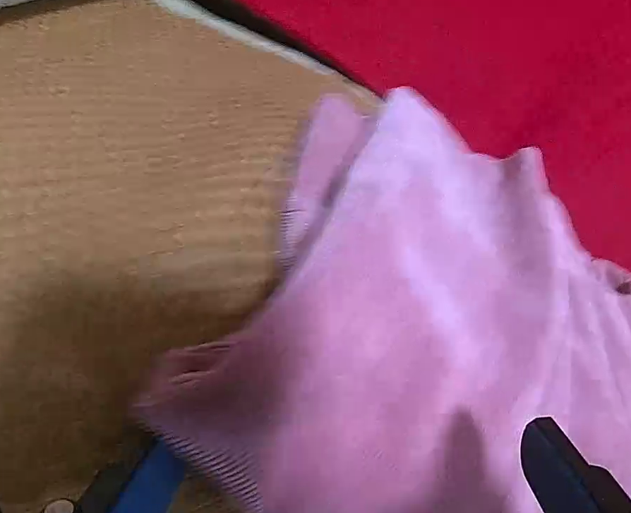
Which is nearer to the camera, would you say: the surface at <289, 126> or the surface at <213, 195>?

The surface at <213, 195>.

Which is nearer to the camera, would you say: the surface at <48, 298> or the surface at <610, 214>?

The surface at <48, 298>.

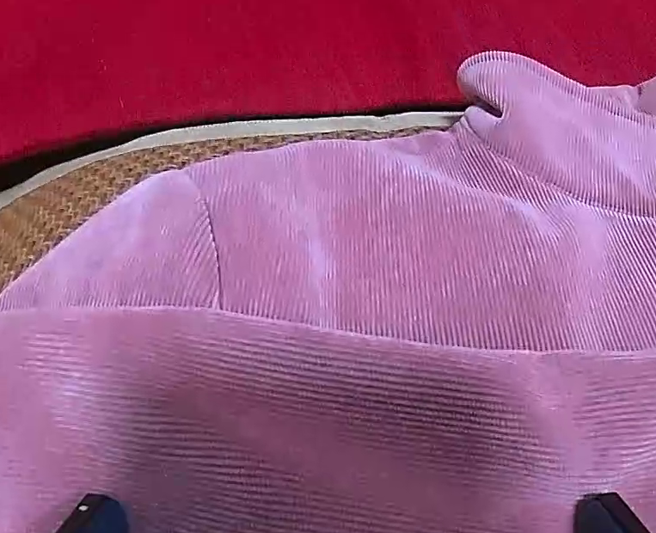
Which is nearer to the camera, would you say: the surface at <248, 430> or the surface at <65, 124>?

The surface at <248, 430>.

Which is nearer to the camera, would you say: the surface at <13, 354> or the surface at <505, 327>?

The surface at <13, 354>.

